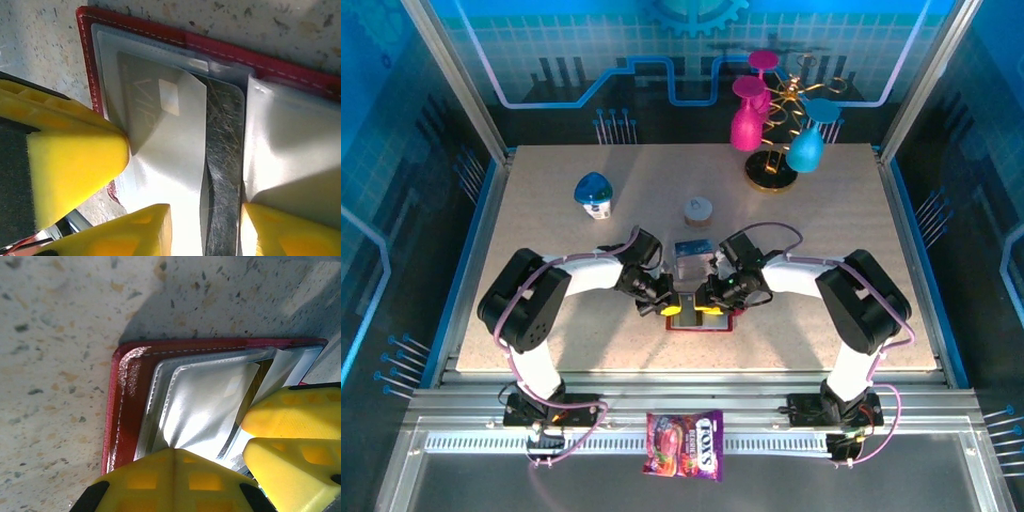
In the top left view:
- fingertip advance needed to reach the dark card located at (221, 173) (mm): 6
